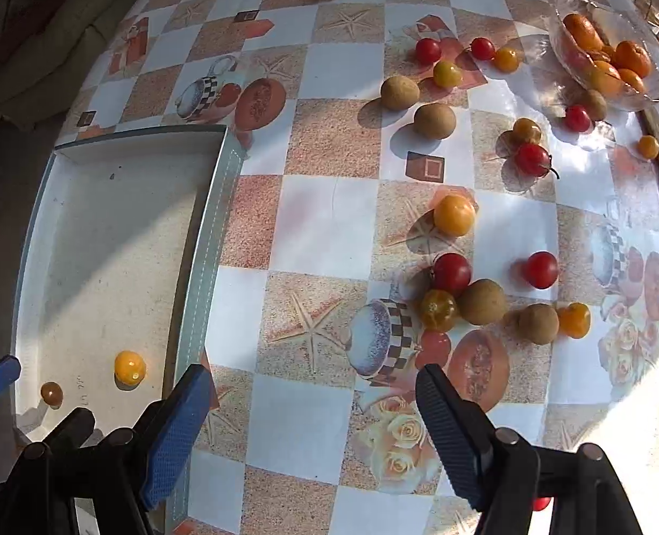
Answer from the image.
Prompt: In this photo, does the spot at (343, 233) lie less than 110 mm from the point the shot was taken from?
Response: Nope.

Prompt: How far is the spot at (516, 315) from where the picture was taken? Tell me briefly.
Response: I'd estimate 179 mm.

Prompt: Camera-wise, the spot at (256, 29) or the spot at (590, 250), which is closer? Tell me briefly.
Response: Going with the spot at (590, 250).

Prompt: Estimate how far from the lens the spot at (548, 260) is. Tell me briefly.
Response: 164 mm from the camera.

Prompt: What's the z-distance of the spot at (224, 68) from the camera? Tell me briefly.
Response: Looks like 247 mm.

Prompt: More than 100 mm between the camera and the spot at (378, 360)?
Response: Yep.

